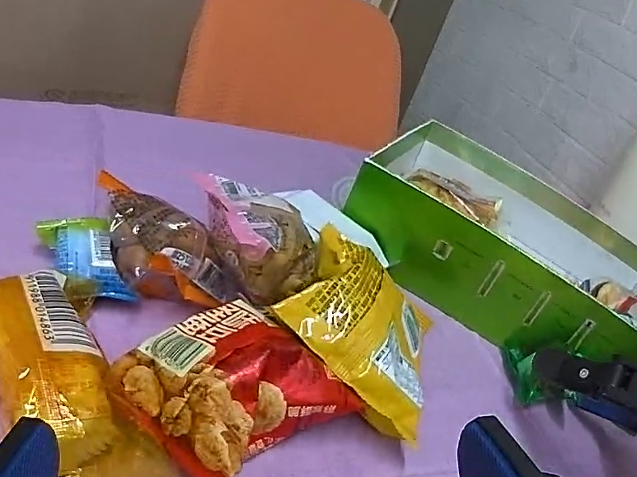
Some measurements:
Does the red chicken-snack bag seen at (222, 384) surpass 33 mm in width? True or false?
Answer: true
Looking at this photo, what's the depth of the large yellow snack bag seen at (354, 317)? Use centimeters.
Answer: Around 22.2 cm.
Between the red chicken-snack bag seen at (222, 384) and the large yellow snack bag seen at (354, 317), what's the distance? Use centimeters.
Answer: Close to 7.5 cm.
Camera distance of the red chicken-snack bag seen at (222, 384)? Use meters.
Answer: It's about 0.176 m away.
